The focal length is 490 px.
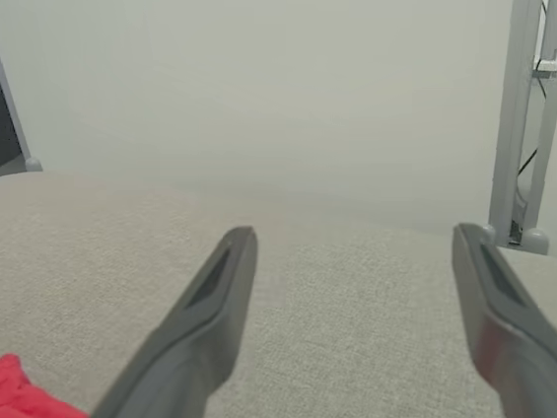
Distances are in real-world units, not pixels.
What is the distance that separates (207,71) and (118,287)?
503 mm

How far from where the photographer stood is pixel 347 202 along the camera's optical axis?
795 mm

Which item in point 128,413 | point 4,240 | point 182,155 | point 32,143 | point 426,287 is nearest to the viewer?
point 128,413

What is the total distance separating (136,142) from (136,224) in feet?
1.57

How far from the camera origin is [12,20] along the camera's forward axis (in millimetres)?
996

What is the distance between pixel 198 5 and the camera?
2.575 ft

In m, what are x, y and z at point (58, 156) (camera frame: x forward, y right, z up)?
(1.096, -0.457, 0.112)

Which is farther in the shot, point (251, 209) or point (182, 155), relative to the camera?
point (182, 155)

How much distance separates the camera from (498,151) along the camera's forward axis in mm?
645

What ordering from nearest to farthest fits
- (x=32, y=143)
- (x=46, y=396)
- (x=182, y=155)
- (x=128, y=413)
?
(x=128, y=413) < (x=46, y=396) < (x=182, y=155) < (x=32, y=143)

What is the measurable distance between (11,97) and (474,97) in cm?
90.9

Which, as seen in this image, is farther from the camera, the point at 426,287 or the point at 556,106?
the point at 556,106

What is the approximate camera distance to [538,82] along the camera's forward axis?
59.6cm

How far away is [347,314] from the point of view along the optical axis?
34.6 centimetres

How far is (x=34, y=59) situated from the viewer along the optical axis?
1011mm

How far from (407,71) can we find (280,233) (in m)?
0.34

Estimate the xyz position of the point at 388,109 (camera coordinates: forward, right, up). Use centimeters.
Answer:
(69.8, 16.1, 14.6)

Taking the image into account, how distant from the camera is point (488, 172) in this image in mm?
662

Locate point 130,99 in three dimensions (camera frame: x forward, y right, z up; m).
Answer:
(0.935, -0.267, 0.202)

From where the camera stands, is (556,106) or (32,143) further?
(32,143)

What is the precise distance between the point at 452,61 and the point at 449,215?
0.740 feet

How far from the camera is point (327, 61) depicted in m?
0.72

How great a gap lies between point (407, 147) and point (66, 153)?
28.76 inches
